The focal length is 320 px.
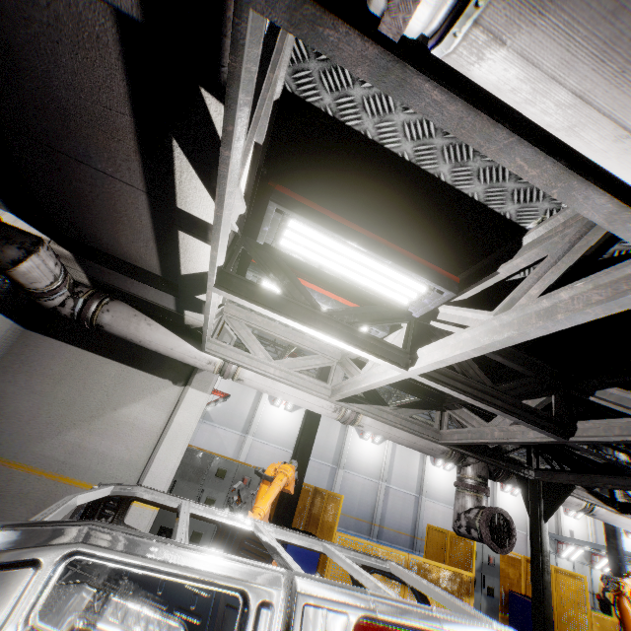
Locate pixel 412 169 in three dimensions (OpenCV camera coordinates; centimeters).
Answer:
(64, -97, 209)

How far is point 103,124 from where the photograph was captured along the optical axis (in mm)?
2215

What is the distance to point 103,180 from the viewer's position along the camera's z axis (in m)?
2.74

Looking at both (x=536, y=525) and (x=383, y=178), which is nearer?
(x=383, y=178)

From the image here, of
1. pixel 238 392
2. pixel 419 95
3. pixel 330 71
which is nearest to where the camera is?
pixel 419 95

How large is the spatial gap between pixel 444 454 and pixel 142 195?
5546 millimetres

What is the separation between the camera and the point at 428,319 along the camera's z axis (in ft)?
9.84

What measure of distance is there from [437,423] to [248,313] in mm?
3550

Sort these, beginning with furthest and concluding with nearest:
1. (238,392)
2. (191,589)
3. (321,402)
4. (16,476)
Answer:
(238,392) > (16,476) > (321,402) > (191,589)

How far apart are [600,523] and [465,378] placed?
46.0 metres

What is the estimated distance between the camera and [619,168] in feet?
3.13

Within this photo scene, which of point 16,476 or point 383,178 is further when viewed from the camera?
point 16,476

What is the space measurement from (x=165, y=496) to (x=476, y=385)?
119 inches

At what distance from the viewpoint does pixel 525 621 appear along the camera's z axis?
30.1 feet

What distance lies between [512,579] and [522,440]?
10627 mm

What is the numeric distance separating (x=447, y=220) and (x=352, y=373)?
8.25 ft

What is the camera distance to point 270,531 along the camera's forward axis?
2.66m

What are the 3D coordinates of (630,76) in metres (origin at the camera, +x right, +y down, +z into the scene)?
(0.72, -0.54, 0.72)

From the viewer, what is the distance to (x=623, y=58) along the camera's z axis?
694mm

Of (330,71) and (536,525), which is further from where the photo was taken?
(536,525)

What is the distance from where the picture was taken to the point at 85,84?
198cm

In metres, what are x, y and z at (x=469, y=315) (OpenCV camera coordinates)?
(1.22, 0.00, 2.50)

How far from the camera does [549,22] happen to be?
0.68 meters
